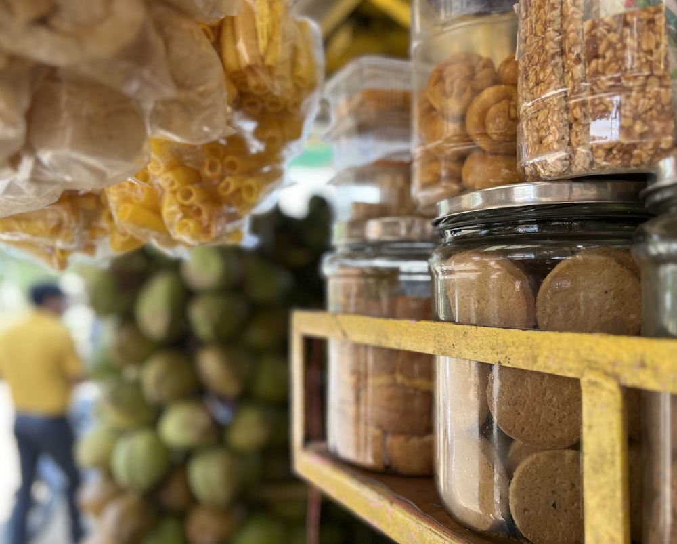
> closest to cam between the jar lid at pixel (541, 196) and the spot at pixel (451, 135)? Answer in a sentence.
The nearer to the camera, of the jar lid at pixel (541, 196) and the spot at pixel (451, 135), is the jar lid at pixel (541, 196).
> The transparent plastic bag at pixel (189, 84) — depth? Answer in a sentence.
The transparent plastic bag at pixel (189, 84) lies at roughly 480 mm from the camera.
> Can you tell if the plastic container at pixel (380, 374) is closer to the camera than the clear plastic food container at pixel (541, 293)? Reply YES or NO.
NO.
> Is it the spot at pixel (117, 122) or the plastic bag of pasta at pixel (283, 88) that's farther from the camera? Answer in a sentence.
As for the spot at pixel (117, 122) and the plastic bag of pasta at pixel (283, 88), the farther away is the plastic bag of pasta at pixel (283, 88).
